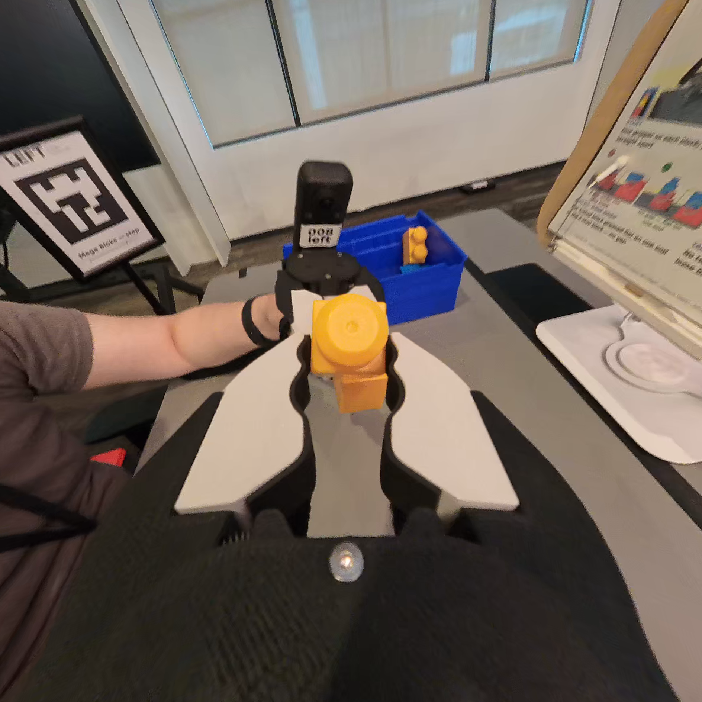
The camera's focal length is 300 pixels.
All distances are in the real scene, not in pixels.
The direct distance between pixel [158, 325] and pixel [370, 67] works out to 9.2ft.
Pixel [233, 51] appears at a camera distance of 6.9ft.
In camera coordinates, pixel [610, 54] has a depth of 7.6ft.
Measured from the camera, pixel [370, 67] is 7.4ft away.
